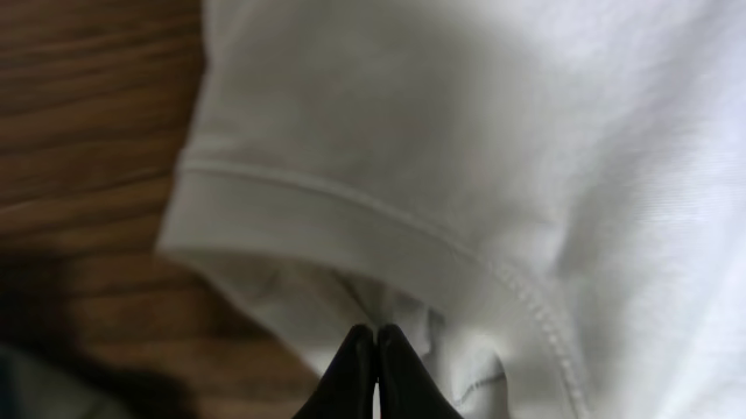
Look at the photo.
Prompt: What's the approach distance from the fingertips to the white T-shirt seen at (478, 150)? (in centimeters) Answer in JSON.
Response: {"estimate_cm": 2.4}

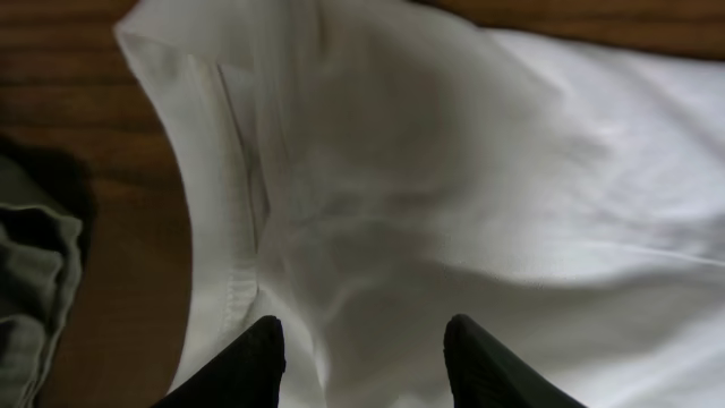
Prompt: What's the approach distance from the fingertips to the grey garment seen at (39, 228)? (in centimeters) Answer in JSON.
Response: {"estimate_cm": 3.0}

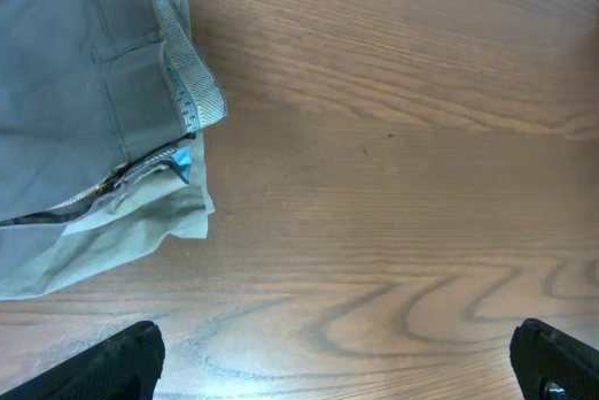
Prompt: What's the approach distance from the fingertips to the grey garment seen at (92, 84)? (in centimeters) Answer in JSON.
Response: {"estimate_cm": 16.4}

